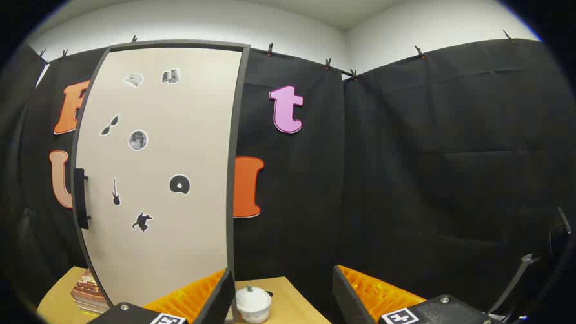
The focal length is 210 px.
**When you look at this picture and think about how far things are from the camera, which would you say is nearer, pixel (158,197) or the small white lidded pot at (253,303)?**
pixel (158,197)

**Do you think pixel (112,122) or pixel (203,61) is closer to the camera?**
pixel (112,122)

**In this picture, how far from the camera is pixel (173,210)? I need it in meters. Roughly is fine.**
0.38

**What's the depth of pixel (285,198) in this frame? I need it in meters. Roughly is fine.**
1.09

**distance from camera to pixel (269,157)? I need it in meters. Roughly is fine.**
1.06

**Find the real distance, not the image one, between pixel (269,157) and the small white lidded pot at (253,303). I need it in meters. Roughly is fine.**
0.78

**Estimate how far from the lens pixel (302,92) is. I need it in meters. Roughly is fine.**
1.16

